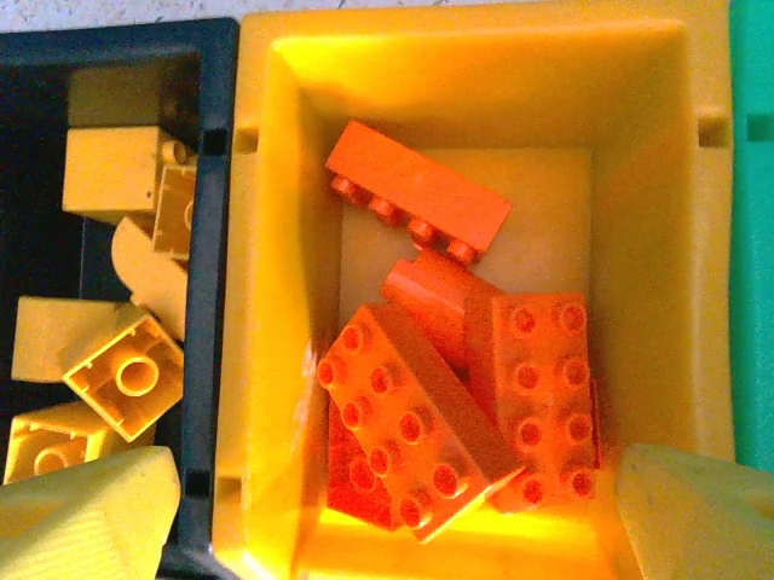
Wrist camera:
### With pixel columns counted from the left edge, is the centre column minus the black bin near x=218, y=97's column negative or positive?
positive

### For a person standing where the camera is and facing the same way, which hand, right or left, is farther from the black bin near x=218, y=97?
right

